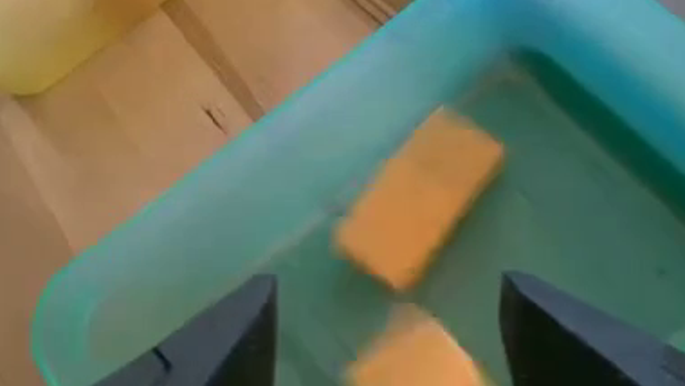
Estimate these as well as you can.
Moving the orange block at (406,213) horizontally to reach the teal bin at (682,202): right or left?
right

If the gripper fingers can only open to 0.014 meters, is the orange block at (406,213) narrow enough to fit between them?
no

